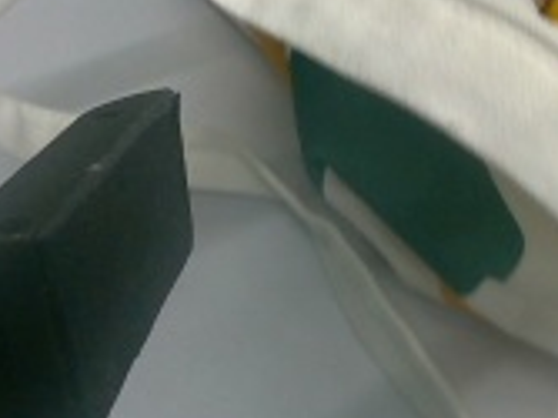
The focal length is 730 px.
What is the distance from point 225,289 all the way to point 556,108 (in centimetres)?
13.9

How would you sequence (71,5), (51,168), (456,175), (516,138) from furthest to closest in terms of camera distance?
1. (71,5)
2. (456,175)
3. (516,138)
4. (51,168)

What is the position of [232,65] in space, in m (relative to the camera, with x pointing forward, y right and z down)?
(0.327, -0.019, -0.064)

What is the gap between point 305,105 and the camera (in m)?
0.258

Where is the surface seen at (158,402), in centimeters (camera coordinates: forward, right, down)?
(23.9, -3.5, 5.9)

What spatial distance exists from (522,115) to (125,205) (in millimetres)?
110

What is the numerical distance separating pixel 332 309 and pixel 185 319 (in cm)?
4.9

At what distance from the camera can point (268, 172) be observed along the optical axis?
28.9 centimetres

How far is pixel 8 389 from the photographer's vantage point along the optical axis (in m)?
0.080

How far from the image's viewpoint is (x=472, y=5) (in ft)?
0.555

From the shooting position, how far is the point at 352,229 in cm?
27.5

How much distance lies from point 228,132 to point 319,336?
9.6 centimetres

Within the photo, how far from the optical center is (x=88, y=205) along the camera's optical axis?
8.0 centimetres

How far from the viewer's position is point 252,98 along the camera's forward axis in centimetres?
31.4

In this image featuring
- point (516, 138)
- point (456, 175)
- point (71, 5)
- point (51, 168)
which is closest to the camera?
point (51, 168)

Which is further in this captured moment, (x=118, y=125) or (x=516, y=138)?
(x=516, y=138)

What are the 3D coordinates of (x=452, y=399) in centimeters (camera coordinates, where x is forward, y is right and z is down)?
(23.0, 5.6, 6.1)

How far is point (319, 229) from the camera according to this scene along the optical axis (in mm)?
275

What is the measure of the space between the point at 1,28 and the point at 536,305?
25.4 centimetres

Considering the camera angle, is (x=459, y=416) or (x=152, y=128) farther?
(x=459, y=416)

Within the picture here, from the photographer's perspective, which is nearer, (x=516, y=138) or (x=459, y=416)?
(x=516, y=138)

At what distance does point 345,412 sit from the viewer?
0.237 metres
